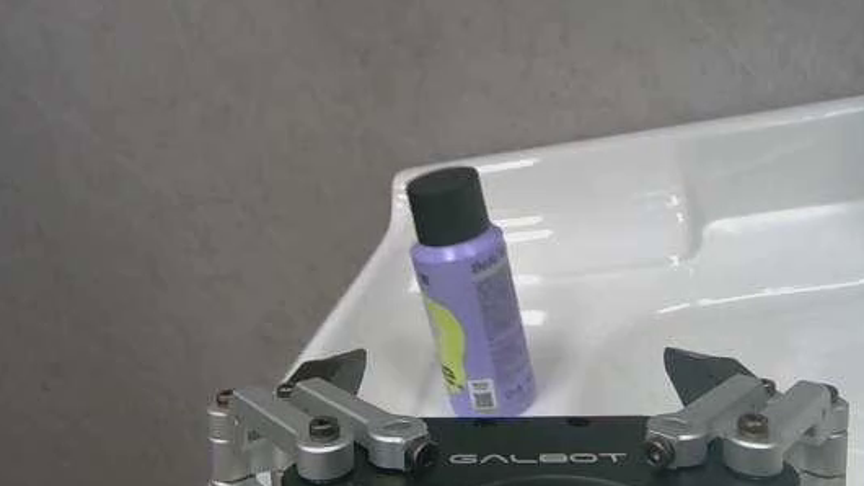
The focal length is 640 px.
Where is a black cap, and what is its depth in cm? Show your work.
Position in the image: (449, 207)
Endpoints: (413, 214), (483, 198)
Size in the image = sqrt((483 - 413)**2 + (214 - 198)**2) = 72 px
True size ~ 3.1 cm
Depth = focal length * true size / size in the image = 640 * 3.1 / 72 = 27.6 cm
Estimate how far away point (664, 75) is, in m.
0.439
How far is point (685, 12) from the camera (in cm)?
42.1
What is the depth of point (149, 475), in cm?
70.3
